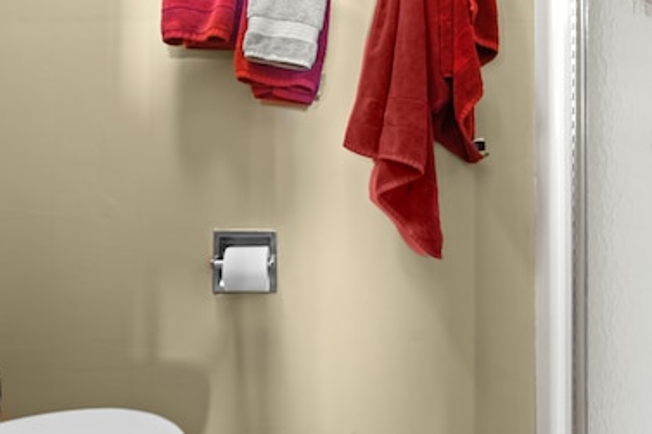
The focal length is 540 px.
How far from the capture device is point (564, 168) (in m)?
1.21

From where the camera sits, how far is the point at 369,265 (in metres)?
1.36

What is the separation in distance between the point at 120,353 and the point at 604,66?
4.24 ft

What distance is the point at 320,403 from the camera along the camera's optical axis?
1.39 meters

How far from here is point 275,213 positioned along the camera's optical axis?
1.34 meters

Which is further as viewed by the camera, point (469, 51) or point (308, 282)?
point (308, 282)

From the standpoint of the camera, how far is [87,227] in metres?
1.35

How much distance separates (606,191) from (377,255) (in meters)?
0.54

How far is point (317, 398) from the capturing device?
4.56ft

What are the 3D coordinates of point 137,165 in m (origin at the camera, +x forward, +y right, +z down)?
(1.34, -0.47, -0.13)

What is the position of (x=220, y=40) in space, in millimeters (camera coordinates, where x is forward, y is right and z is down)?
(1176, -238, -399)

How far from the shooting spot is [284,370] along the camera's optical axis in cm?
138

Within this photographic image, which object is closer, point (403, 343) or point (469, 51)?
point (469, 51)

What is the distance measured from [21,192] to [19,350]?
1.29 feet

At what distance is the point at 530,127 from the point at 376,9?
0.49 metres

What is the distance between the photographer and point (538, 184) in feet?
4.38

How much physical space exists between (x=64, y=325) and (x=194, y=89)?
0.68 metres

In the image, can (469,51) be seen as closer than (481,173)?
Yes

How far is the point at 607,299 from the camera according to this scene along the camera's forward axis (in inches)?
42.9

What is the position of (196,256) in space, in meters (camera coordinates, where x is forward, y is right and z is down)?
(1.36, -0.32, 0.10)

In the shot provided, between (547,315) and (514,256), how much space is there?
0.51ft
